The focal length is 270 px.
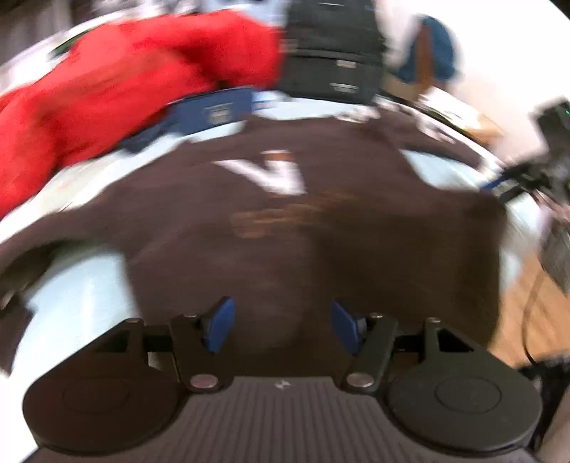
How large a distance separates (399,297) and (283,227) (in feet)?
0.441

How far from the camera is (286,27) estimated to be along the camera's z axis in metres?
0.559

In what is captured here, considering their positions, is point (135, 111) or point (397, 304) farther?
point (135, 111)

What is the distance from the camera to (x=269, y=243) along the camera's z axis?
0.842 ft

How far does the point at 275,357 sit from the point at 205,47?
0.667 metres

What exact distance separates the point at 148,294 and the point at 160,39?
0.570 m

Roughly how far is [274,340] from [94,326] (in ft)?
0.577

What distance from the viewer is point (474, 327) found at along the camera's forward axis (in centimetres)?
18.8

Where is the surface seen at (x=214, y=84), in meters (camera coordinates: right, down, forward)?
(-0.189, -0.440, 0.644)

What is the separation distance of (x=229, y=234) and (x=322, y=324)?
0.129m

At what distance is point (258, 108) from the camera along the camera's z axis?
0.577m

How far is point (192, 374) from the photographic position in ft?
0.198

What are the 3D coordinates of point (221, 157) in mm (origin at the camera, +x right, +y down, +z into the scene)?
(-89, -122, 377)

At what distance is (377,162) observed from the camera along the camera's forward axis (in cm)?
36.1

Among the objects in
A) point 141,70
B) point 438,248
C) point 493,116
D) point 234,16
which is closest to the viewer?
point 438,248

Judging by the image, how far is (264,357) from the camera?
180mm

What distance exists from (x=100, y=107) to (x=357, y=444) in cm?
58.4

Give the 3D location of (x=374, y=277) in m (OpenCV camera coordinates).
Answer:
(0.084, 0.034, 0.228)

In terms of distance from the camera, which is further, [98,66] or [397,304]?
[98,66]

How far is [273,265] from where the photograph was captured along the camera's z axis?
0.782 feet

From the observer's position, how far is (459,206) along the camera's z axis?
294 millimetres

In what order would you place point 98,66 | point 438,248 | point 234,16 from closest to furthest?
point 438,248 → point 98,66 → point 234,16

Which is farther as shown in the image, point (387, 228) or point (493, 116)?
point (493, 116)
